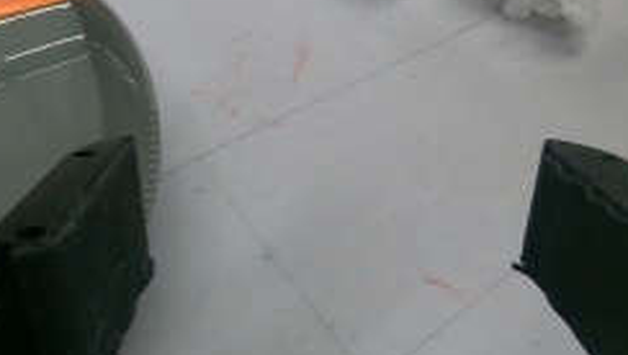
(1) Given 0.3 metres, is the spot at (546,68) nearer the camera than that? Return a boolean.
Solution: True
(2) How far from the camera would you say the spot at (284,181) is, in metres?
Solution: Roughly 0.190 metres.
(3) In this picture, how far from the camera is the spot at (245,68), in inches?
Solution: Roughly 8.5 inches.
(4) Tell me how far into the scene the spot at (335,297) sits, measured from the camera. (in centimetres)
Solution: Roughly 16.9 centimetres.
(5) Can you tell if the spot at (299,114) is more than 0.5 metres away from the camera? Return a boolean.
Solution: False
